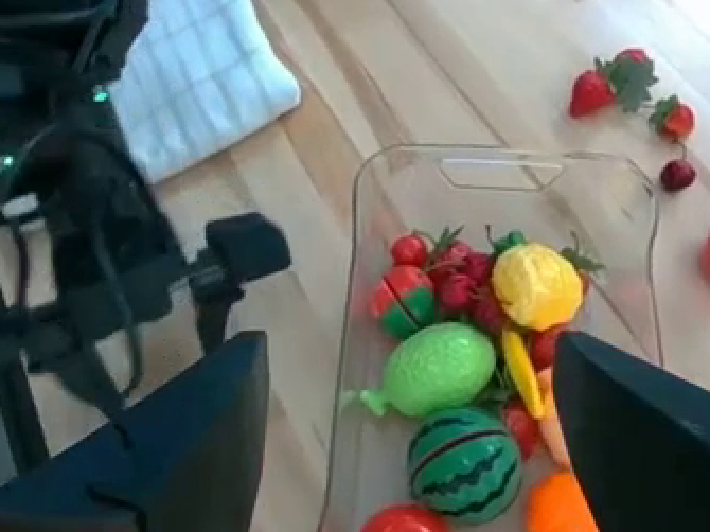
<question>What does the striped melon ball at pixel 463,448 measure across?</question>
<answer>59 millimetres</answer>
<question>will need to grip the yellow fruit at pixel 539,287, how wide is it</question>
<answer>47 millimetres</answer>
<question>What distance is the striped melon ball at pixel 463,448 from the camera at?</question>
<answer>356 millimetres</answer>
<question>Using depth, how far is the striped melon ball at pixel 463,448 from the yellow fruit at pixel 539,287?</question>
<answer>105 millimetres</answer>
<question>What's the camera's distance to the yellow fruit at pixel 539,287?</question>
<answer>400 millimetres</answer>
